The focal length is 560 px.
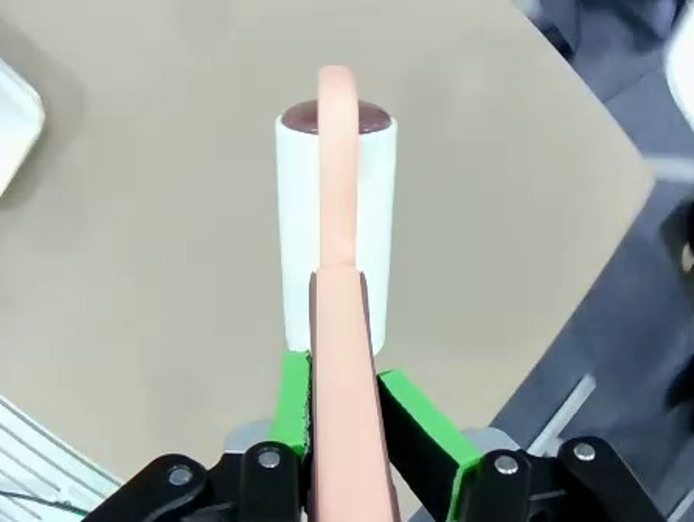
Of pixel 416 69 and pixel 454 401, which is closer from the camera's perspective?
pixel 416 69

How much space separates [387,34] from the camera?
1.579ft

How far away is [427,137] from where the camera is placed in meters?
0.508

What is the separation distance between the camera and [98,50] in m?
0.420

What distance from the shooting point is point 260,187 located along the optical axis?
47.5cm

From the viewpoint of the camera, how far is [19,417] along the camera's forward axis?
1.919 ft

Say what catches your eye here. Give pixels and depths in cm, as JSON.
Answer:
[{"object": "lint roller", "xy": [337, 201], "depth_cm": 16.9}]

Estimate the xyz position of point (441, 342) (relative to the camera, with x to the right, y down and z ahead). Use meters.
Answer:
(0.093, 0.080, 0.545)

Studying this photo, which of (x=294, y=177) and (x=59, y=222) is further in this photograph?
(x=59, y=222)

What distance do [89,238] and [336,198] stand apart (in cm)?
34.9

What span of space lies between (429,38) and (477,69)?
2.22 inches

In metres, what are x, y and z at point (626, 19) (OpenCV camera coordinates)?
(0.842, -0.728, 1.452)

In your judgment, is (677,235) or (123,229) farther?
(677,235)

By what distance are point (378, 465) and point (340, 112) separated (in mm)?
102

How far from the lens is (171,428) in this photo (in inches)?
19.16

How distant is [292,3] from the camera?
0.456 meters

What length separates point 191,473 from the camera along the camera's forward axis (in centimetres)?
10.0

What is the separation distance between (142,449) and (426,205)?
0.349 meters
